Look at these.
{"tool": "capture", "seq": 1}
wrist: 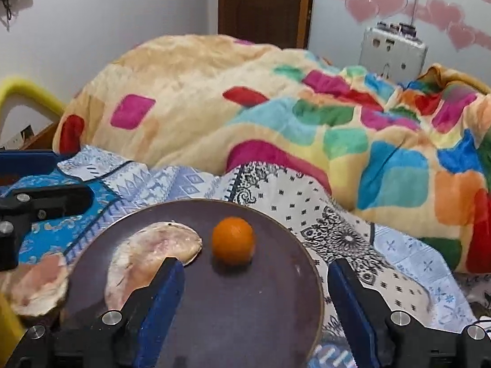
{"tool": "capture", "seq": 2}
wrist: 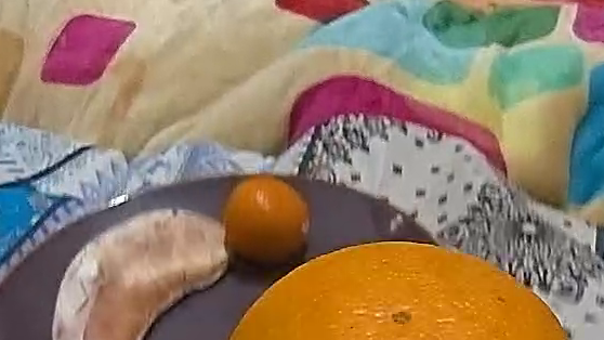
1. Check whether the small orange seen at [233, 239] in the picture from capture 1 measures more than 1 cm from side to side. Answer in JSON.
{"value": true}
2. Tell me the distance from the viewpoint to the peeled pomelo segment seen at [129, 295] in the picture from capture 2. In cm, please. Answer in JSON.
{"value_cm": 25.0}
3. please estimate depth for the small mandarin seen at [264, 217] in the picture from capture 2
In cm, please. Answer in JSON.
{"value_cm": 27.4}
